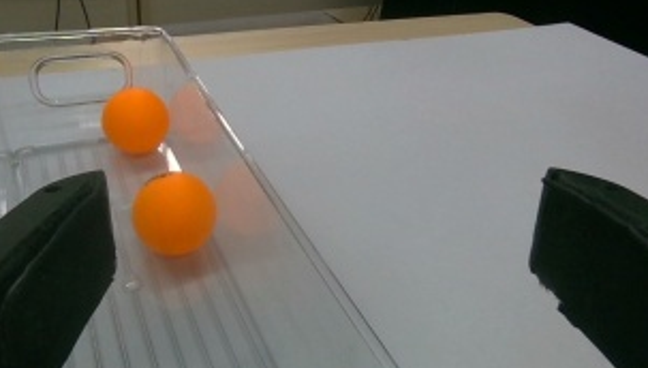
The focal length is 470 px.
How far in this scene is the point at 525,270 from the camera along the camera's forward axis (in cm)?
27.2

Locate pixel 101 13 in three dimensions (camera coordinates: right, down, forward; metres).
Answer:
(-0.685, -0.524, 1.342)

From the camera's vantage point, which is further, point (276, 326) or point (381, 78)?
point (381, 78)

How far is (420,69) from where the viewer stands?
463 mm

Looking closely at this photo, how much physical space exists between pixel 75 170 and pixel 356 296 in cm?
17.8

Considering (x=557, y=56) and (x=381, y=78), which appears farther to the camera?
(x=557, y=56)

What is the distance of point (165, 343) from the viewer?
0.640ft

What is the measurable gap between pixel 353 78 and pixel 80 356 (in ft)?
1.04

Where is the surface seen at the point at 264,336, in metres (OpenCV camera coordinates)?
(-0.027, 0.067, 0.207)

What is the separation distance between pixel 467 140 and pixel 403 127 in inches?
1.97

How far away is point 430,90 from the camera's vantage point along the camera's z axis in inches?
16.94

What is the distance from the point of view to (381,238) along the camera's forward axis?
10.63 inches

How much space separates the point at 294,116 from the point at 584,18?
1032 mm

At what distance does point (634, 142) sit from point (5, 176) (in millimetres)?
475

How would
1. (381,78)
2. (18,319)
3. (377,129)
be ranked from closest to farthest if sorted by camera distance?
(18,319)
(377,129)
(381,78)

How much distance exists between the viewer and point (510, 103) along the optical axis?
1.433 ft

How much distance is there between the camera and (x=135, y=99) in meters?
0.26

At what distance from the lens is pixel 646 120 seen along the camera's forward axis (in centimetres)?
45.4

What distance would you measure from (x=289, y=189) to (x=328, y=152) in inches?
2.01

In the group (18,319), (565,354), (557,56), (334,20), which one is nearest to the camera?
(18,319)

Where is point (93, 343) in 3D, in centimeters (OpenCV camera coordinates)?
(-9.7, 6.7, 18.8)

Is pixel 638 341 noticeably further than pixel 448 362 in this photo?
No

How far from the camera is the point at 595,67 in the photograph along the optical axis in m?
0.54
